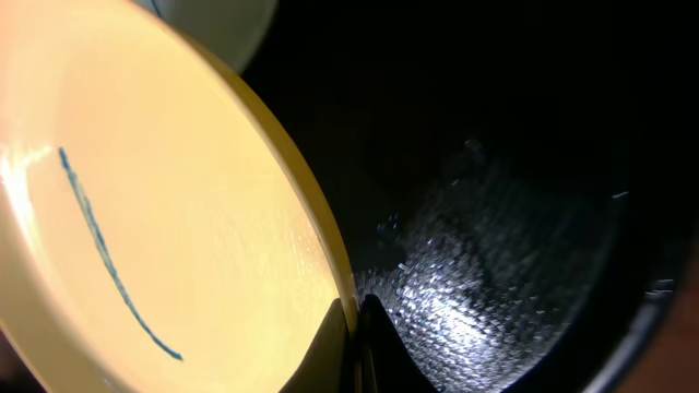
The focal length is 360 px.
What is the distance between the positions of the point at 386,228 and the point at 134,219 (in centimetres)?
10.7

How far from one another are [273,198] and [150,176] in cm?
5.4

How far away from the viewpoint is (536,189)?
0.445 ft

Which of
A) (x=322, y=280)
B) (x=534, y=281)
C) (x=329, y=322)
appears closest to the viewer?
(x=329, y=322)

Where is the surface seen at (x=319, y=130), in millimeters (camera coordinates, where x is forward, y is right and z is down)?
(170, -13, -31)

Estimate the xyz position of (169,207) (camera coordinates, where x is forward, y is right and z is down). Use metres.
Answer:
(0.132, -0.066, 0.005)

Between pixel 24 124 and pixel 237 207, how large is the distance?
0.357 ft

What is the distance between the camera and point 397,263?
0.169 meters

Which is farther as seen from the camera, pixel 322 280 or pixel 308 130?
pixel 308 130

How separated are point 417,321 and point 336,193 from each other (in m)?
0.073

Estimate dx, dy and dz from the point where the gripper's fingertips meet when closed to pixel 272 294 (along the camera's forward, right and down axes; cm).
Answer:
(2.8, -2.5, 0.0)

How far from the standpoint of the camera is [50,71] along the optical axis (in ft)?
0.433

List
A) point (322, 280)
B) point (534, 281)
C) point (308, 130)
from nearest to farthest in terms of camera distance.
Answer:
1. point (322, 280)
2. point (534, 281)
3. point (308, 130)

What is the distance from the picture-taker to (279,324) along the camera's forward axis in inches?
4.93

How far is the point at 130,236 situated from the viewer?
14.5 centimetres

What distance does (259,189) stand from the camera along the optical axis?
0.370 feet

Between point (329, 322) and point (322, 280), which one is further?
point (322, 280)

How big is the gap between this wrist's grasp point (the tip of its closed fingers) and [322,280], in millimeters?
20

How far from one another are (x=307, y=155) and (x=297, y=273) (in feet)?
0.246

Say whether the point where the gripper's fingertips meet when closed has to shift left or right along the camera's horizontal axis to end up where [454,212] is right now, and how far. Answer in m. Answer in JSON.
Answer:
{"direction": "right", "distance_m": 0.047}

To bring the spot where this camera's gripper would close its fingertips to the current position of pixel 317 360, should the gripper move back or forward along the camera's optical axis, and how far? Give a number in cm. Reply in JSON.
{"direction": "back", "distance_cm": 3.0}

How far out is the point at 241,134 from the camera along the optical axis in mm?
109

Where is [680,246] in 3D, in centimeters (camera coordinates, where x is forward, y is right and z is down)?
(12.0, 11.5, 1.8)

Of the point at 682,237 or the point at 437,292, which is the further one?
the point at 437,292

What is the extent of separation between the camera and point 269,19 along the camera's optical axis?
161 mm

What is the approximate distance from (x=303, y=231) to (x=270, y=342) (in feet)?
0.160

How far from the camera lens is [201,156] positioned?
11.8cm
